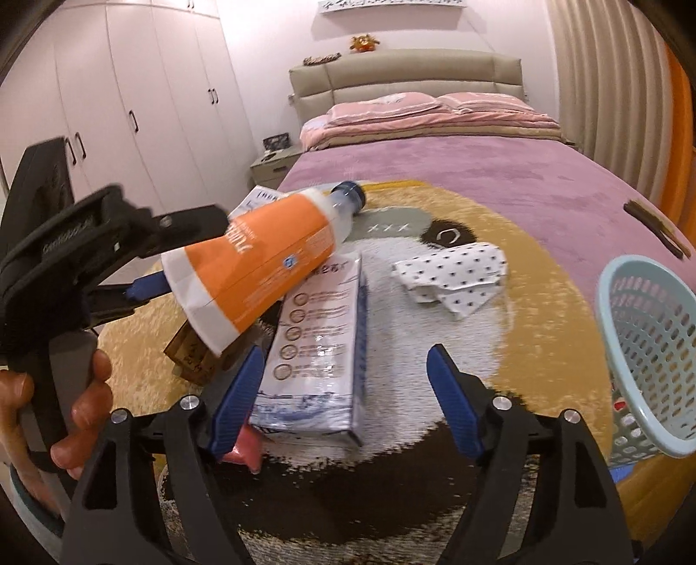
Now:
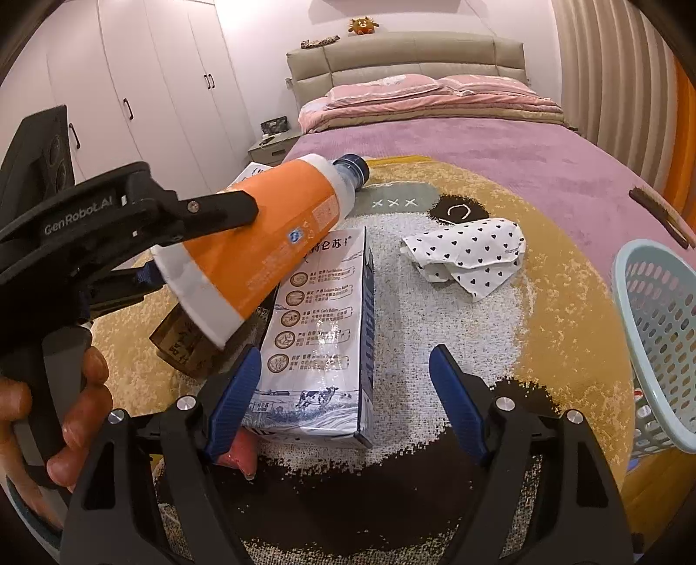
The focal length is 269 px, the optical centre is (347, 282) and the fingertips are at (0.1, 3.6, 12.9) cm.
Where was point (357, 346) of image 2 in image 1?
[351, 358]
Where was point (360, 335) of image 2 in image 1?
[354, 349]
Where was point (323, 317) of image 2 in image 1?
[322, 332]
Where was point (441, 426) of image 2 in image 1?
[425, 429]
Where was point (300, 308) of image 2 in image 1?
[302, 325]
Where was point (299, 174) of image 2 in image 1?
[295, 208]
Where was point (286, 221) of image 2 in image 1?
[282, 249]
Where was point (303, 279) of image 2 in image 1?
[304, 299]
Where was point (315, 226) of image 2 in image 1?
[309, 253]
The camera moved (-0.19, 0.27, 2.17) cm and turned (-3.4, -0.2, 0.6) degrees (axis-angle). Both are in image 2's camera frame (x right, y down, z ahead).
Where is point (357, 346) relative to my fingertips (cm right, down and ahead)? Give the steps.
Same point in image 1: (351, 358)
Lens distortion: small
Corrected for the turn = (351, 358) rotated by (3.4, 0.2, -0.6) degrees = (353, 341)
Shift in y = 341 - 346 = -5 px, too small to triangulate
Estimated depth ≈ 11.8 cm
Right of the camera = (x - centre x) · depth / focal length = (357 - 347) · 11.8 / 269 = 0.4 cm
Down from the camera = (y - centre y) · depth / focal length = (346 - 282) · 11.8 / 269 = 2.8 cm
From the fingertips = (right, down, depth) - fingertips = (0.4, 2.8, 11.8) - (0.1, 3.6, 12.9) = (0.3, -0.8, -1.1) cm
If I closed now, would that point be between the fingertips? maybe
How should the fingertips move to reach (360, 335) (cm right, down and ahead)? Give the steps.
Same point in image 1: (354, 349)
Lens distortion: small
Corrected for the turn = (354, 349) rotated by (3.4, 0.2, -0.6) degrees = (355, 332)
Shift in x = 355 - 360 = -5 px, too small to triangulate
Estimated depth ≈ 12.3 cm
Right of the camera = (x - centre x) · depth / focal length = (360 - 347) · 12.3 / 269 = 0.6 cm
Down from the camera = (y - centre y) · depth / focal length = (335 - 282) · 12.3 / 269 = 2.4 cm
From the fingertips = (right, down, depth) - fingertips = (0.6, 2.4, 12.3) - (0.1, 3.6, 12.9) = (0.5, -1.2, -0.6) cm
If I closed now, would that point be between the fingertips? maybe
